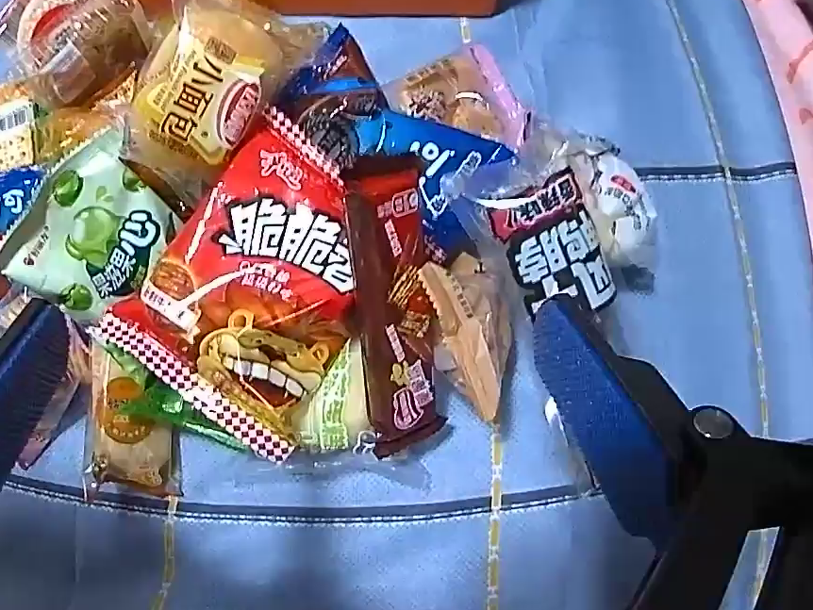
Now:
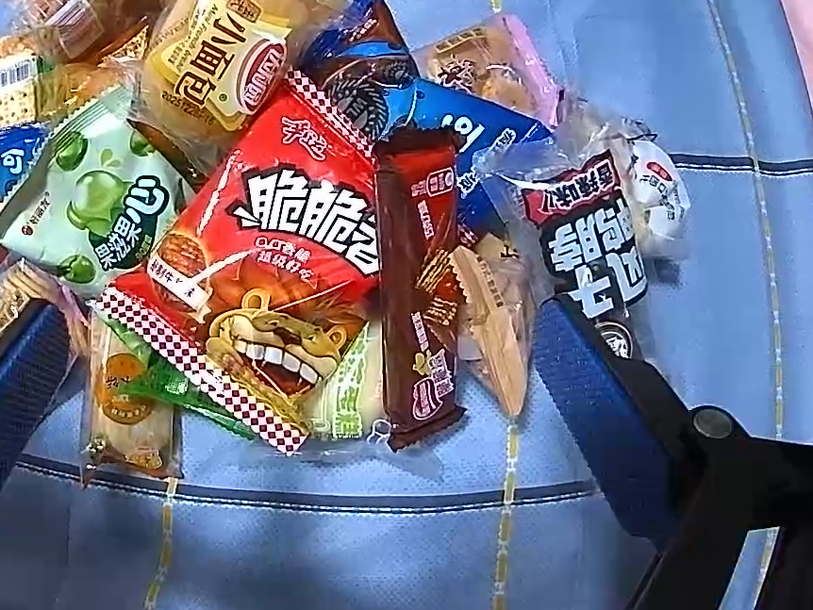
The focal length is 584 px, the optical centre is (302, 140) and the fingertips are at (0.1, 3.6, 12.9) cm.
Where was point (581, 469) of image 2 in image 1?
[568, 473]
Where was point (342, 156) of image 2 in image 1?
[317, 184]
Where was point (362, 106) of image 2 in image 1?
[335, 137]
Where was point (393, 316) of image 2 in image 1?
[369, 330]
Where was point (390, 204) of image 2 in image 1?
[359, 225]
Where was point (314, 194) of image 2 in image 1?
[292, 221]
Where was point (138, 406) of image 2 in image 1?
[137, 427]
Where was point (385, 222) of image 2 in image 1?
[356, 244]
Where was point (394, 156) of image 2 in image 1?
[359, 181]
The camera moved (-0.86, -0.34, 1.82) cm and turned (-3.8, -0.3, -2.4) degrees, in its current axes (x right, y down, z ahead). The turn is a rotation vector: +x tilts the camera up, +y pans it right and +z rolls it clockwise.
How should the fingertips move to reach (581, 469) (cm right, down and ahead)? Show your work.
In image 1: (568, 473)
Lens distortion: large, but it mostly cancels out here
With the camera's turn undone = (568, 473) rotated by (3.8, 0.3, 2.4) degrees = (549, 435)
Disparity in y = 435 - 469 = -34 px
Pixels from centre = 435 - 140 = 295 px
Depth = (focal length · move down - pixels from centre · move ahead) / disparity = (584 · (-0.34) - 295 · 1.82) / (-34) = (-198.56 - 536.9) / (-34) = -735.46 / (-34) = 21.6 cm
Right of the camera ≈ 12.9 cm
Down from the camera ≈ 15.3 cm
Offset = (right, down, depth) - fingertips = (12.9, 15.3, 21.6) - (0.1, 3.6, 12.9) = (12.8, 11.7, 8.7) cm
Between the fingers? no
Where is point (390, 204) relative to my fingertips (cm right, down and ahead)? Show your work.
In image 1: (359, 225)
Lens distortion: small
With the camera's turn undone = (359, 225) rotated by (3.8, 0.3, 2.4) degrees = (359, 188)
Disparity in x = 359 - 390 = -31 px
Pixels from centre = 359 - 302 = 57 px
Depth = (focal length · move right - pixels from centre · move ahead) / disparity = (584 · (-0.86) - 57 · 1.82) / (-31) = (-502.24 - 103.74) / (-31) = -605.98 / (-31) = 19.5 cm
Right of the camera = (x - centre x) · depth / focal length = (390 - 302) · 19.5 / 584 = 2.9 cm
Down from the camera = (y - centre y) · depth / focal length = (204 - 140) · 19.5 / 584 = 2.1 cm
Offset = (right, down, depth) - fingertips = (2.9, 2.1, 19.5) - (0.1, 3.6, 12.9) = (2.8, -1.5, 6.6) cm
Between the fingers? no
